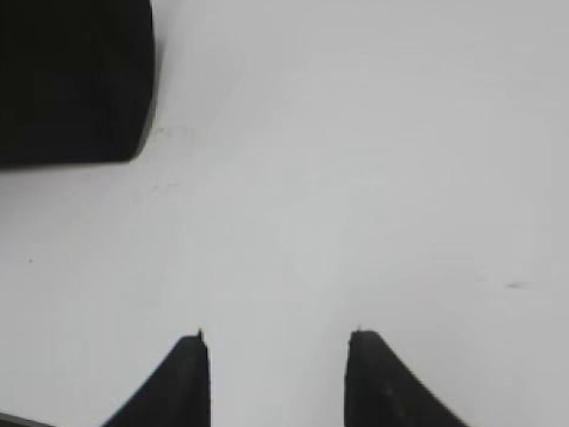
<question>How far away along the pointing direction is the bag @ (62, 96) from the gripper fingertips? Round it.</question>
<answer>It's 12 inches.</answer>
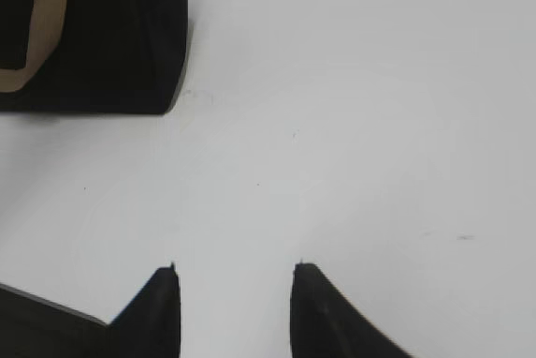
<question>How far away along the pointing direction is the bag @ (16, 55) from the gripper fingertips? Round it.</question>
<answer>It's 12 inches.</answer>
